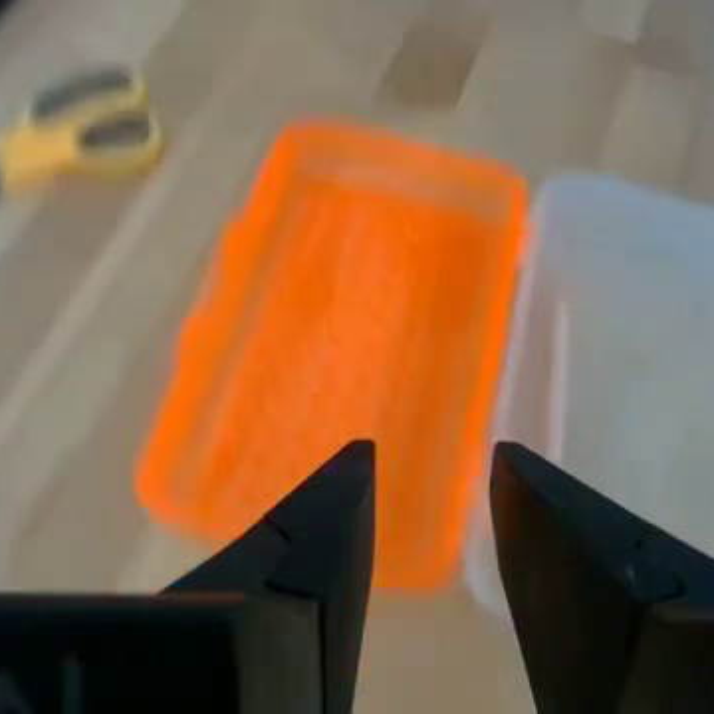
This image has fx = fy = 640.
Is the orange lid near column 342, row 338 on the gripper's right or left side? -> left
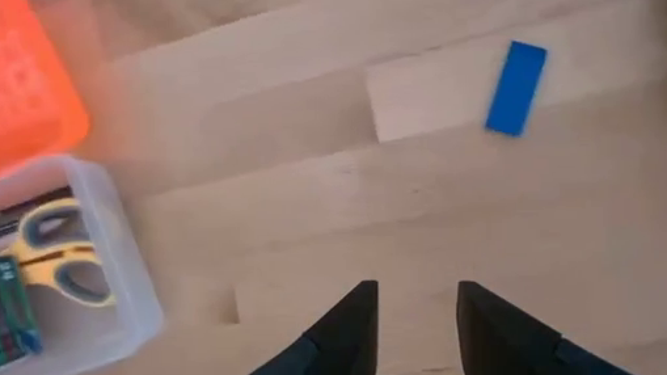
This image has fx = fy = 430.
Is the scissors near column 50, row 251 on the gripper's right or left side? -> left
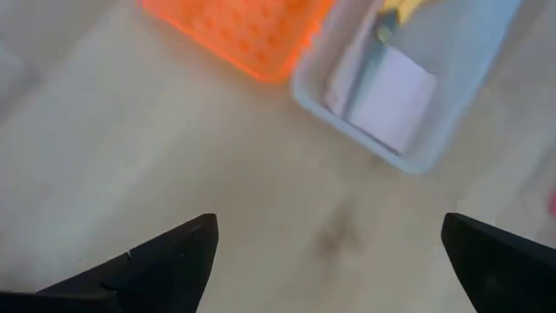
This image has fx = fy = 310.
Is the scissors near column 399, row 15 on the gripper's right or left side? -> right
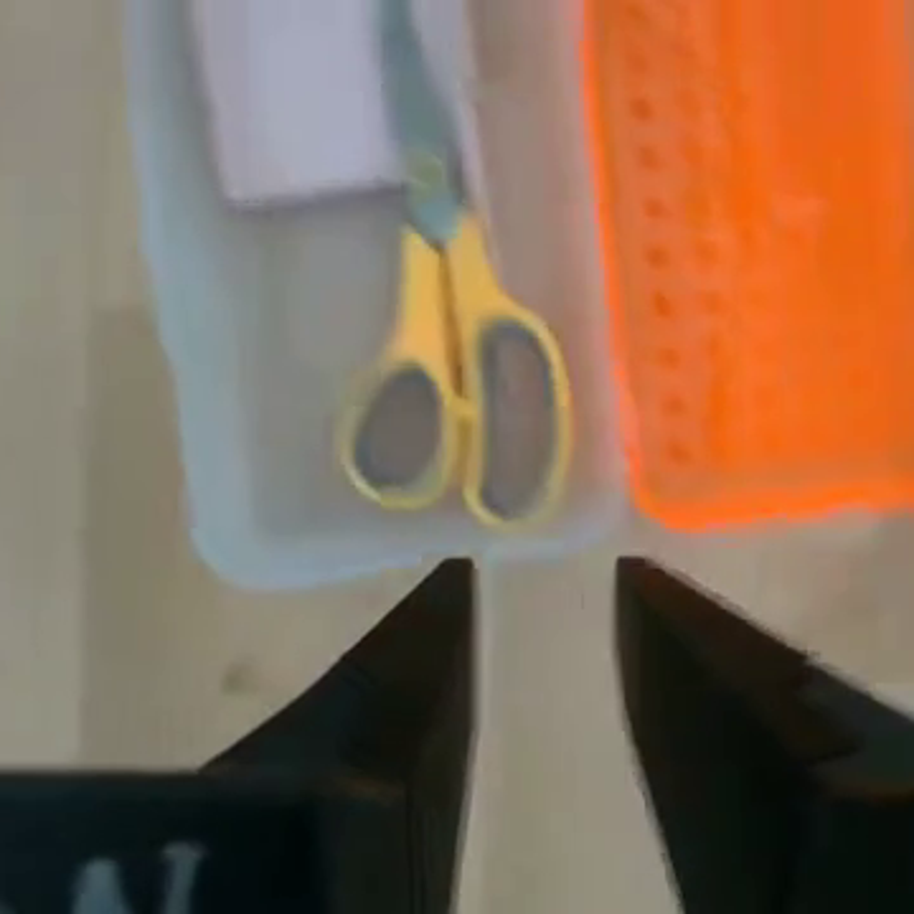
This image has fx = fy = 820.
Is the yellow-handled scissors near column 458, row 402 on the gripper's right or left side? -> left
